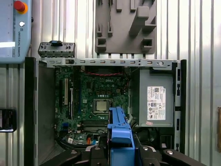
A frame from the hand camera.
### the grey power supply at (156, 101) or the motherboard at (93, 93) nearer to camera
the grey power supply

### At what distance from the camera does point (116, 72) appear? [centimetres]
45.1 centimetres

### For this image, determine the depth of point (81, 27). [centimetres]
47.1 centimetres

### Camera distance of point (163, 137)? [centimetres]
31.8 centimetres

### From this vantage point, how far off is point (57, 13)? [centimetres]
47.2 centimetres

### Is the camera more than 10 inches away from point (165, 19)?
yes

